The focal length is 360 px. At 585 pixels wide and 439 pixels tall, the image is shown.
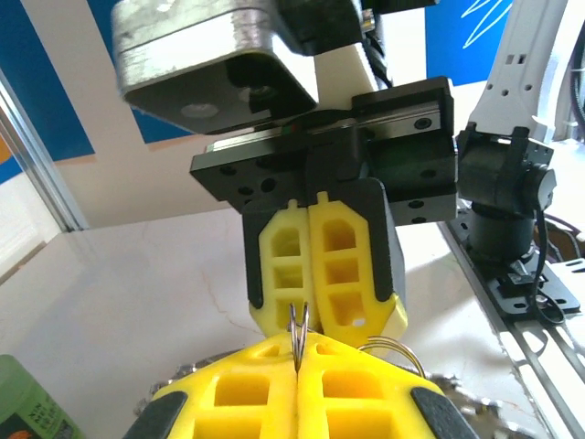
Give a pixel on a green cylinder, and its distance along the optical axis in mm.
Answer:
(26,407), 264 mm

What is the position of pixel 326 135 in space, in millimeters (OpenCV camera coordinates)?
(12, -29, 126)

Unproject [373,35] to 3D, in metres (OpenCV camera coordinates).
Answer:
(0.039, -0.089, 0.173)

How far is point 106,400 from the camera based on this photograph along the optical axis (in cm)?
35.3

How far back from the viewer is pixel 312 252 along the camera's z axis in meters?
0.119

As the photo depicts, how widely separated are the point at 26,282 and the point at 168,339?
0.353 meters

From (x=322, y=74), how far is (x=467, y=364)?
0.294 m

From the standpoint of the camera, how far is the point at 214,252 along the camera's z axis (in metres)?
0.550

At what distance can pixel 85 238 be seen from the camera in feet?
2.274

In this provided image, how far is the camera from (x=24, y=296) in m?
0.553

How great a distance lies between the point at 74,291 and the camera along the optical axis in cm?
53.6

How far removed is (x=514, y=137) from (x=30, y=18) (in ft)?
2.513

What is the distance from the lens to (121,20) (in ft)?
0.274

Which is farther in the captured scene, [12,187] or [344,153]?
[12,187]

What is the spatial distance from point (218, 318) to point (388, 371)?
0.378 meters

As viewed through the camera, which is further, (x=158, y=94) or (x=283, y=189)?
(x=283, y=189)

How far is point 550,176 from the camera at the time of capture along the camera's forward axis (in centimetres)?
32.6

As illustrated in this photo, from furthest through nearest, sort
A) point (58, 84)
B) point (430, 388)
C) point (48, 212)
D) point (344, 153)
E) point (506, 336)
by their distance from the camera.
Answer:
point (48, 212) → point (58, 84) → point (506, 336) → point (344, 153) → point (430, 388)

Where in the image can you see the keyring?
(395, 347)
